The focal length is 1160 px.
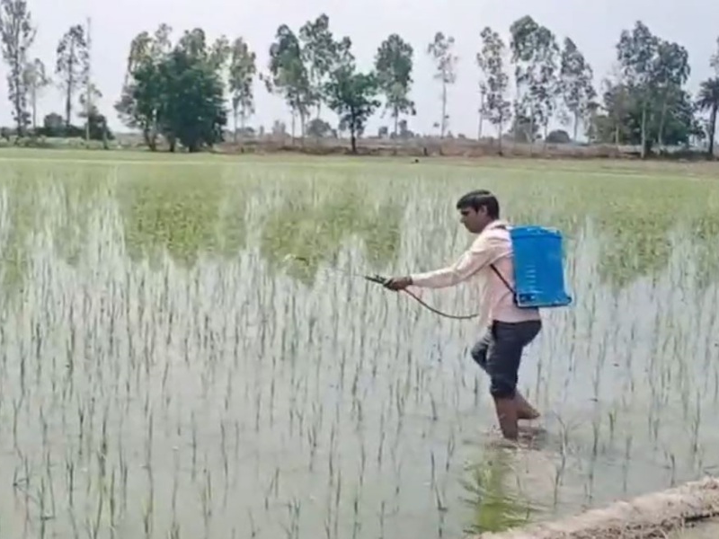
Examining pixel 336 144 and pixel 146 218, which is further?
pixel 336 144

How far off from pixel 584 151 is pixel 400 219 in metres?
43.7

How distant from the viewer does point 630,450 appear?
5703 mm

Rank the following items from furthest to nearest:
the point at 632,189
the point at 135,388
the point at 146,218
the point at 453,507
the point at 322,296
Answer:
the point at 632,189 → the point at 146,218 → the point at 322,296 → the point at 135,388 → the point at 453,507

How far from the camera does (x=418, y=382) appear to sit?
268 inches

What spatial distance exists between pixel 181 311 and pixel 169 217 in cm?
695

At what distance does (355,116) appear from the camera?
195 ft

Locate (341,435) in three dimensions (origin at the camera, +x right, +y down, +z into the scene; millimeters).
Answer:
(-90, 809, 5670)

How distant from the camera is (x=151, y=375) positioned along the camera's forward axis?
6.53 meters

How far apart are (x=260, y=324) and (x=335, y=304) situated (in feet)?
3.31

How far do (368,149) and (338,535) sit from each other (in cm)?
5365

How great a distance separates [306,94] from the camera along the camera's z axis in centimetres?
6092

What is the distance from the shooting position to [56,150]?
1835 inches

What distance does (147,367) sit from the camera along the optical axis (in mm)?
6672

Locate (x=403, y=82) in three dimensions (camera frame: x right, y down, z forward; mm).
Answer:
(2439, -10272, 63626)

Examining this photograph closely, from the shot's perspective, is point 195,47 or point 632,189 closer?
point 632,189

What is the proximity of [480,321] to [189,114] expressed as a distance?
47729 mm

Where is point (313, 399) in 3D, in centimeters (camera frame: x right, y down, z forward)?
(-25, 70, 630)

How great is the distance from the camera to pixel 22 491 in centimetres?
467

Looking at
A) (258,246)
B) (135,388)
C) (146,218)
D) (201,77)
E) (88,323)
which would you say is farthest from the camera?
(201,77)

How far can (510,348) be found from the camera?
5.70m

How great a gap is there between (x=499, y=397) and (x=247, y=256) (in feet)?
20.0

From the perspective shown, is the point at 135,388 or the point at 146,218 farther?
the point at 146,218
